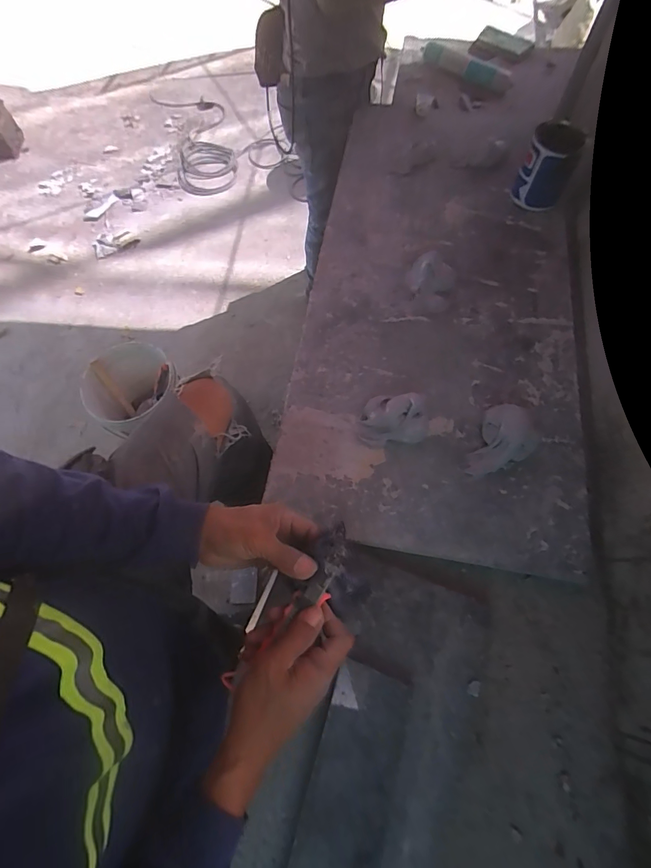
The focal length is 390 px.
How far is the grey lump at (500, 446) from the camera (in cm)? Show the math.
Edge pixels: (496, 405), (496, 472)
Real size ≈ 10.5 cm
Apparent size = 472 - 405 = 67 px
Depth = focal length × real size / apparent size = 390 × 10.5 / 67 = 61.1 cm
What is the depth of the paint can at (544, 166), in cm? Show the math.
Edge pixels: (566, 122), (529, 211)
Real size ≈ 20.1 cm
Apparent size = √((566 - 529)² + (211 - 122)²) = 96 px
Depth = focal length × real size / apparent size = 390 × 20.1 / 96 = 81.7 cm
